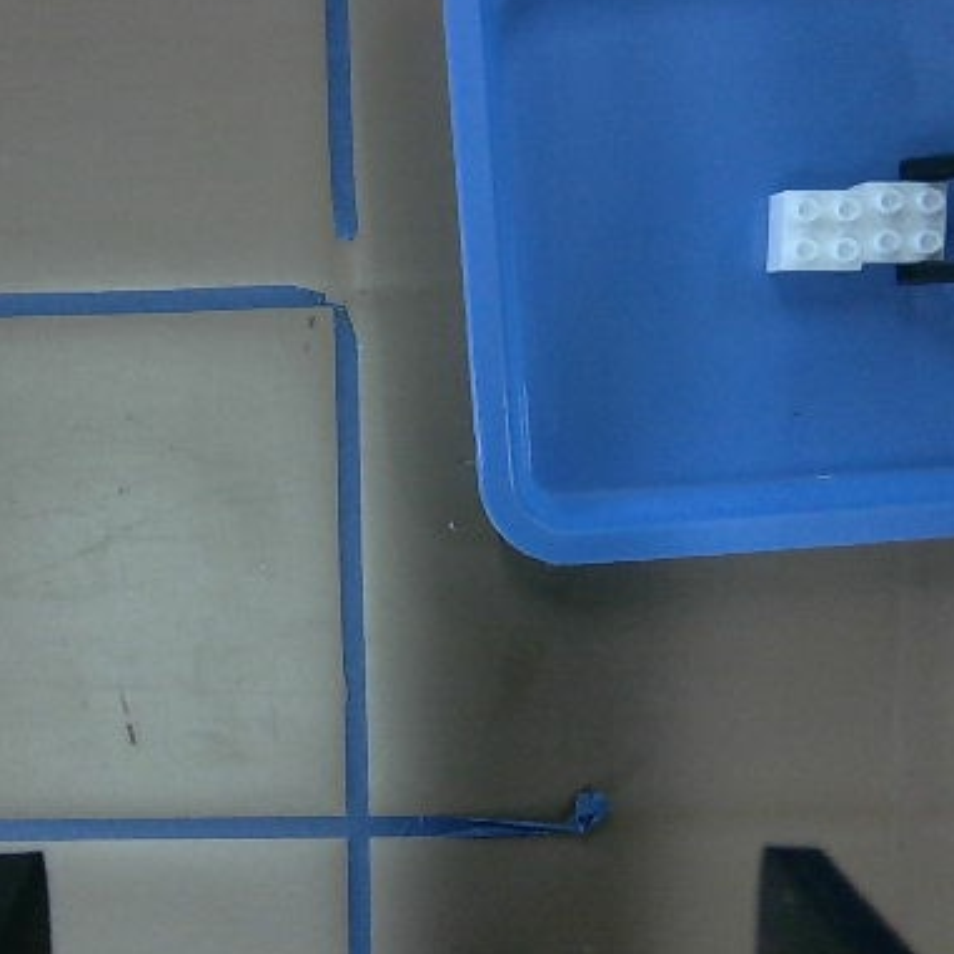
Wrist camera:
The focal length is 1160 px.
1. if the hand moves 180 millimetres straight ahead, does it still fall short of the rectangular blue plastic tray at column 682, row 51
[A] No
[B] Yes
[B] Yes
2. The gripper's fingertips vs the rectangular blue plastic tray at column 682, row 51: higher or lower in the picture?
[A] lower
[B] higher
[A] lower
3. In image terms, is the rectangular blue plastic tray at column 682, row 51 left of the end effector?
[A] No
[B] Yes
[A] No
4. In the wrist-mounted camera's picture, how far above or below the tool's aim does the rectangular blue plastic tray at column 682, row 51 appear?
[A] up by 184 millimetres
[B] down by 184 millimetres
[A] up by 184 millimetres
